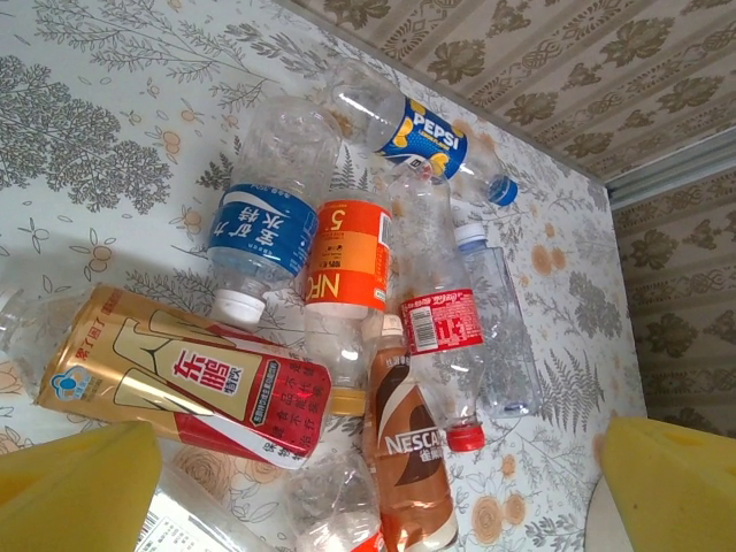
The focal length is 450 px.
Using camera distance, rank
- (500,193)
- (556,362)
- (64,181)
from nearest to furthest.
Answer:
(64,181)
(500,193)
(556,362)

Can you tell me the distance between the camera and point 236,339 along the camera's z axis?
0.801 feet

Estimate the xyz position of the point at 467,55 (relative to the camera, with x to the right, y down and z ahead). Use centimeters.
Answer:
(11.0, -25.4, 51.2)

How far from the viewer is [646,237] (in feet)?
2.426

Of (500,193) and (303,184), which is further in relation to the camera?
(500,193)

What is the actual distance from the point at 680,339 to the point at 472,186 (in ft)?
1.522

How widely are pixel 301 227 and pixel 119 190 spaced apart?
0.119 m

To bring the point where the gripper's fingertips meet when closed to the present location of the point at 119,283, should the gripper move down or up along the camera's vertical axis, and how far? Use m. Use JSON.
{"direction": "up", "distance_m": 0.030}

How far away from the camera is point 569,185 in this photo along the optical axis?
2.144 ft

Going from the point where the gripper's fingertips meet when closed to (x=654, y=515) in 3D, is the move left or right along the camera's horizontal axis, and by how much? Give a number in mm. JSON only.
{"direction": "right", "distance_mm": 48}

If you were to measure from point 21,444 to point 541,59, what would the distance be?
583mm

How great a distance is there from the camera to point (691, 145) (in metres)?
0.674

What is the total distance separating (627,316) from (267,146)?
1.934 feet

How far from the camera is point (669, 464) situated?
74 mm

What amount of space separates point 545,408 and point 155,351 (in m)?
0.417

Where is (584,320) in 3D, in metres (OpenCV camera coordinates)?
(0.278, 0.057, 0.583)

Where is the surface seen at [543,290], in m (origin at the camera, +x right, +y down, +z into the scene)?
(0.208, 0.017, 0.543)

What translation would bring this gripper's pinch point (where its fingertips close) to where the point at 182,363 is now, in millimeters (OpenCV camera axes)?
(-96, 9, 127)

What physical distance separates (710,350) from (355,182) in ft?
1.918

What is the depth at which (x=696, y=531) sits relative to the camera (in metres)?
0.069

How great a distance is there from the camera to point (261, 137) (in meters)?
0.304

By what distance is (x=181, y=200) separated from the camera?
30.7 centimetres

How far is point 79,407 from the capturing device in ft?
0.669

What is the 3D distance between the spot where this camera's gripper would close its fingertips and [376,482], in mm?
234

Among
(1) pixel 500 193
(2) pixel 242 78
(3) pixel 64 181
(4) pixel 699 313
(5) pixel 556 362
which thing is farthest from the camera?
(4) pixel 699 313

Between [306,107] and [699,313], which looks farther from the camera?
[699,313]

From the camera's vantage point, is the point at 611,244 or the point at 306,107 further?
the point at 611,244
